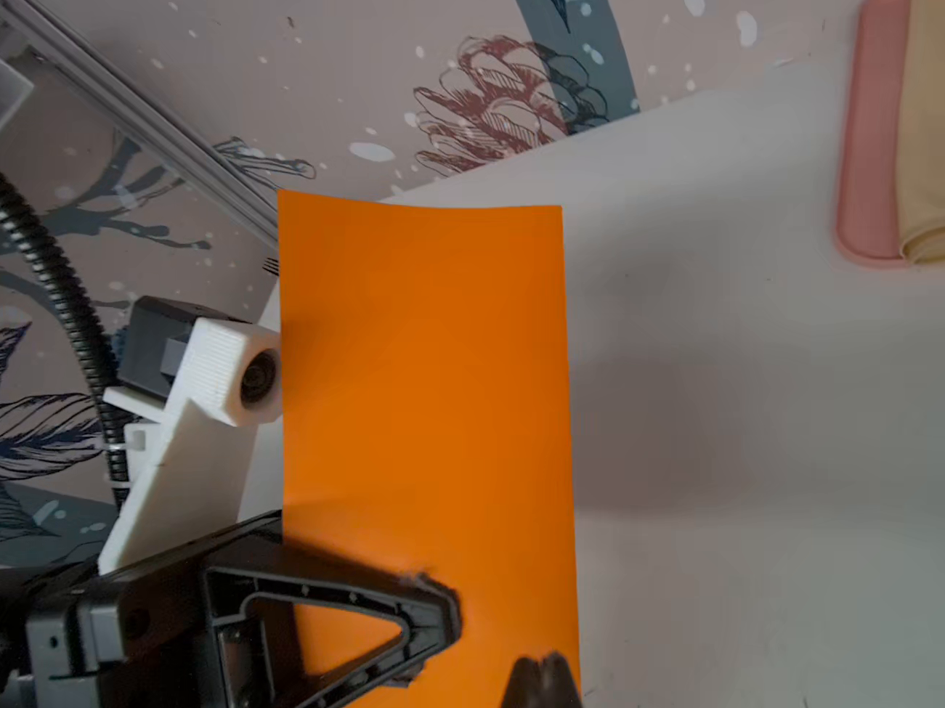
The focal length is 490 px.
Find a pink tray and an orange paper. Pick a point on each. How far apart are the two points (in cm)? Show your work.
Pink tray: at (868, 216), depth ≈ 33.9 cm
Orange paper: at (423, 298), depth ≈ 17.4 cm
Gap across the image ≈ 28.4 cm
Depth gap = 33.9 − 17.4 = 16.5 cm
Distance = √(gap across the image² + depth gap²) = √(28.4² + 16.5²) = 32.8 cm
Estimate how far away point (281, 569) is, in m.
0.16
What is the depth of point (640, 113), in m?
0.54
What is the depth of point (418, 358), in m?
0.17
